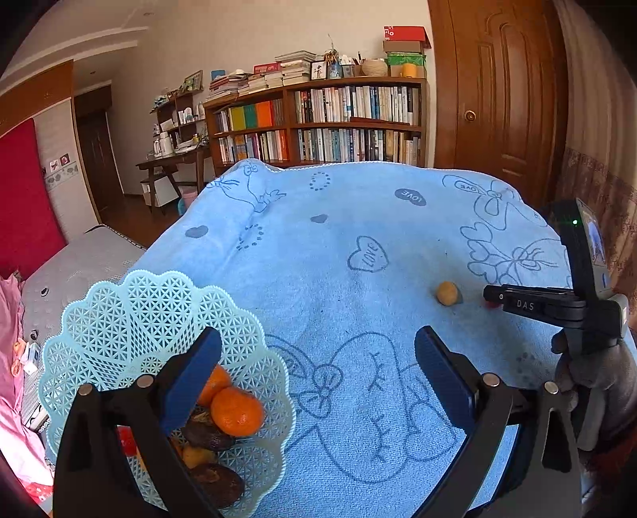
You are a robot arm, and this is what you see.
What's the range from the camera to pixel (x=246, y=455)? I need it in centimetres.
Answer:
13.3
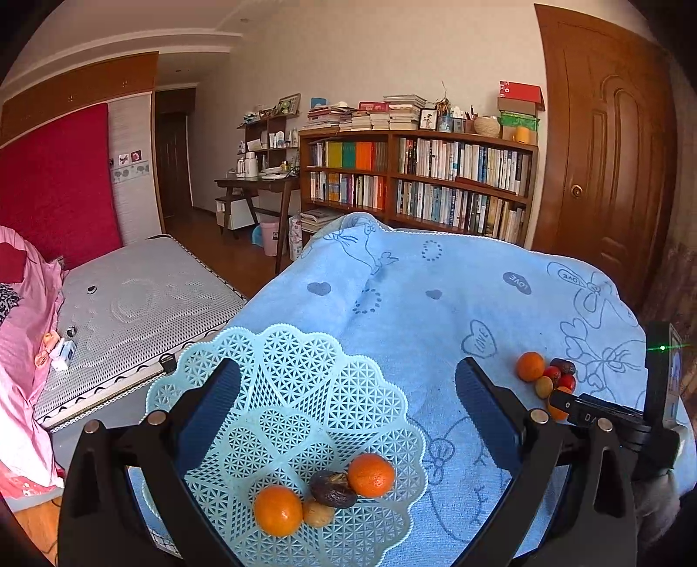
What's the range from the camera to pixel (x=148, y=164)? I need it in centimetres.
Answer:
242.0
